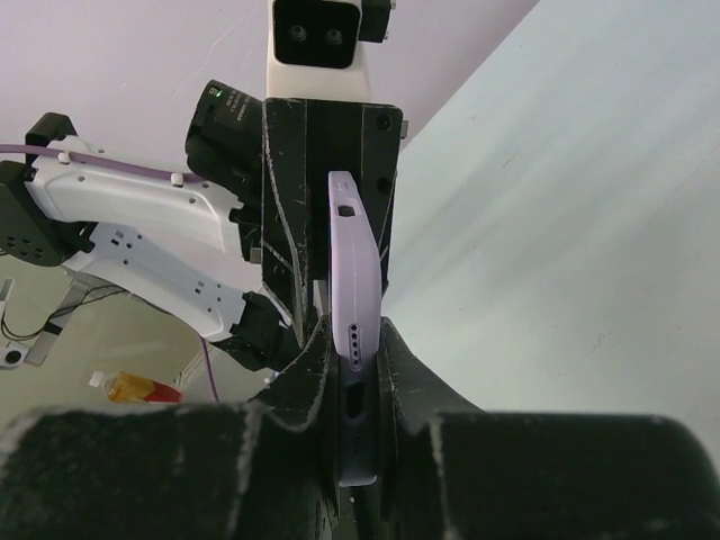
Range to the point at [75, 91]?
67.4 cm from the camera.
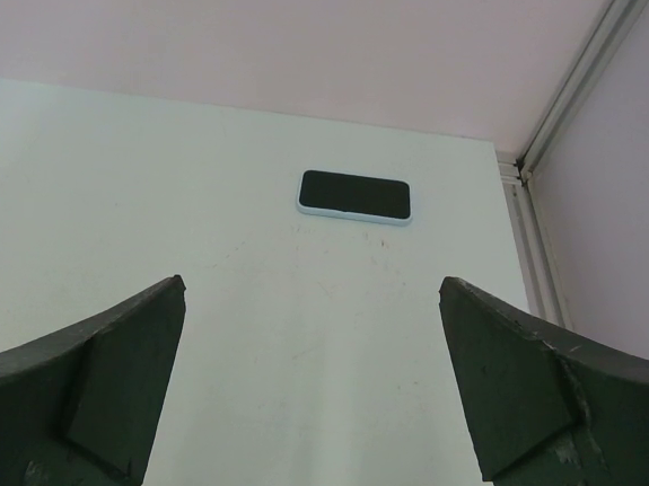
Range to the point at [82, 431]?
8.5 cm from the camera.
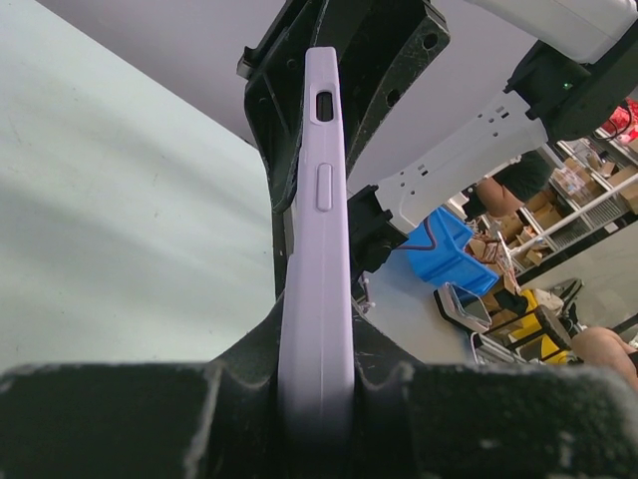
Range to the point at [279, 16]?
22.0 cm from the camera.
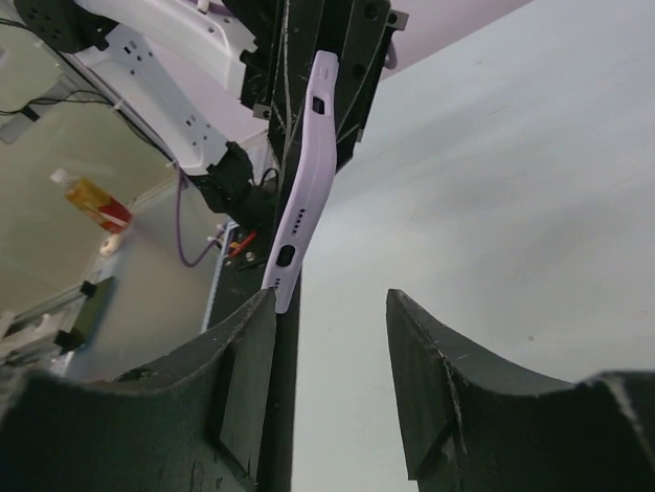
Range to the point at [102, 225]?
99.5 cm from the camera.
